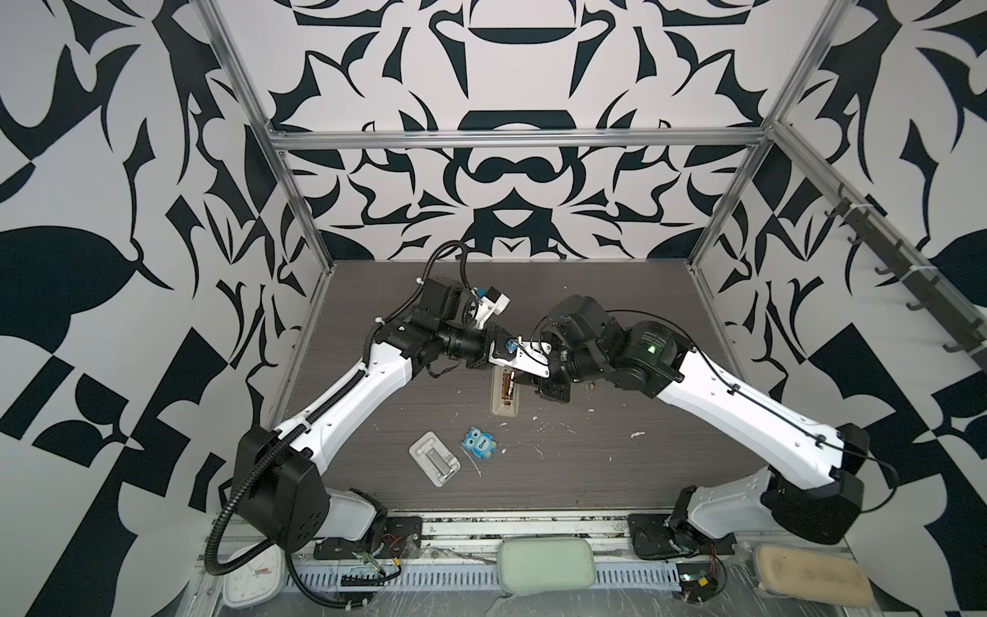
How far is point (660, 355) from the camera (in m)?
0.457
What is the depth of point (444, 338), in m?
0.642
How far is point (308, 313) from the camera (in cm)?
117.6
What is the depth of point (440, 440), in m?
0.867
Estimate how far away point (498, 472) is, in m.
0.832
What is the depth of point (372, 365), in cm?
52.4
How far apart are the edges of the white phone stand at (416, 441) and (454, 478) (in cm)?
11.5
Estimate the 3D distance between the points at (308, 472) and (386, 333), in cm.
20.9
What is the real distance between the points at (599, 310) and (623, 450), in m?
0.504
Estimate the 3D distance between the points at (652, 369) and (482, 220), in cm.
81.5
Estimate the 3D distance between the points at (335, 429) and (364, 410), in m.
0.054
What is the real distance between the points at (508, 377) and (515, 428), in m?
0.270
